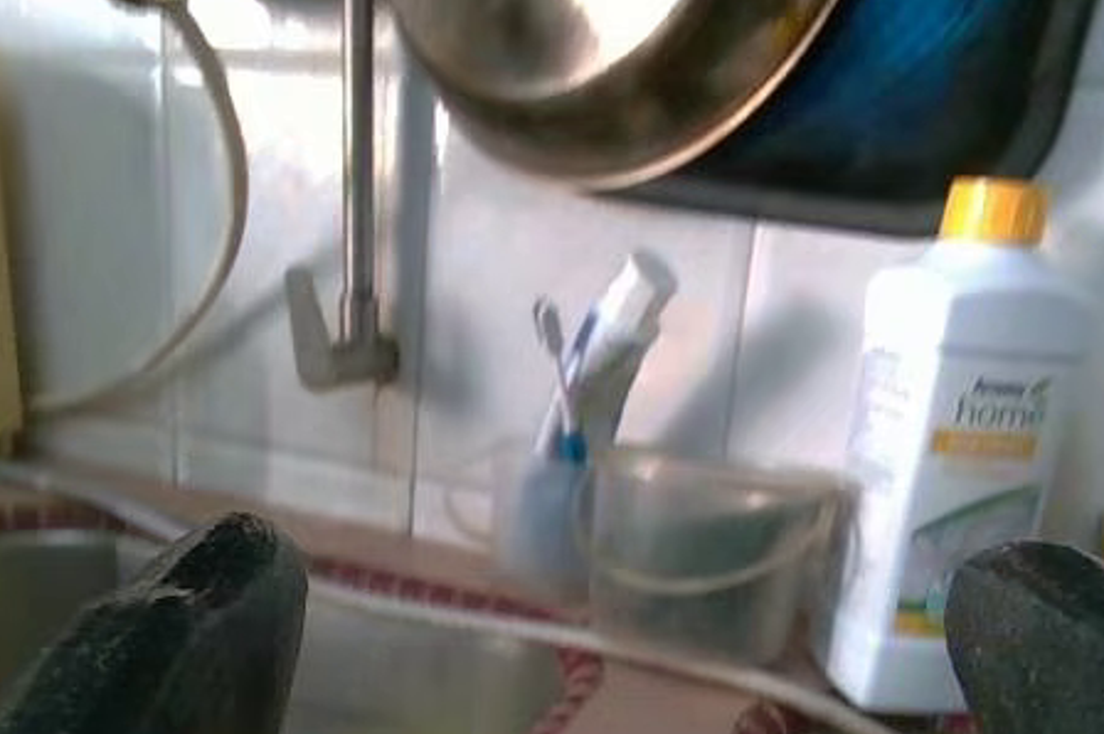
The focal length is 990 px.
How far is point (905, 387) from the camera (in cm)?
40.9
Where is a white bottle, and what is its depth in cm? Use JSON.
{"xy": [962, 444], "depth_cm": 40.3}
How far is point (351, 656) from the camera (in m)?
0.558
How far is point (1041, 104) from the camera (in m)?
0.419
